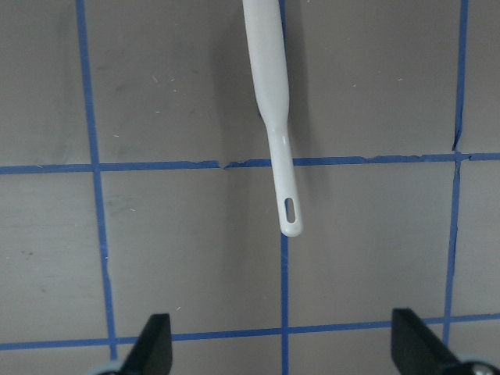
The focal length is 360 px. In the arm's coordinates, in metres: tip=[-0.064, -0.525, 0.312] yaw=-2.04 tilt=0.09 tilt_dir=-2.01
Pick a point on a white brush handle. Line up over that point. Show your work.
White brush handle: pixel (262, 19)
Going straight down, the gripper lands at: (241, 208)
Error right in the image ≈ 0.026 m
Error up in the image ≈ 0.215 m
Image right, in the arm's axes = (cos(yaw), sin(yaw)) = (cos(-2.04), sin(-2.04)) = (-0.452, -0.892)
Image up, in the arm's axes = (-sin(yaw), cos(yaw)) = (0.892, -0.452)
Move = error right × image right + error up × image up = 0.026 × (-0.452, -0.892) + 0.215 × (0.892, -0.452) = (0.180, -0.120) m
Target = tip + move = (-0.064, -0.525) + (0.180, -0.120) = (0.116, -0.645) m
Length of the move = √(0.180² + (-0.120)²) = 0.216 m
Lined up already (within 0.02 m)? 0.216 ≥ 0.02, so no
